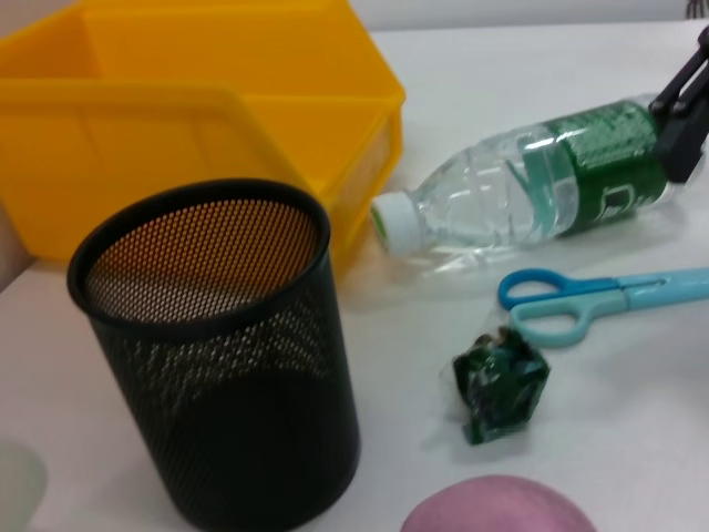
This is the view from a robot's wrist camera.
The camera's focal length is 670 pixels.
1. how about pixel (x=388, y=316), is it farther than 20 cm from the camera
Yes.
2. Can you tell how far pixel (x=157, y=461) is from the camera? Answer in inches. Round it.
9 in.
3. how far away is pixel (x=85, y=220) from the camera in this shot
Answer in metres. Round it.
0.37 m.
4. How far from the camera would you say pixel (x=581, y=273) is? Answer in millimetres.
346 mm.
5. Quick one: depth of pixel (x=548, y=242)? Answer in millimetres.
372 mm.
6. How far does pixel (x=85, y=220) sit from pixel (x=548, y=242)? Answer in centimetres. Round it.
25 cm.
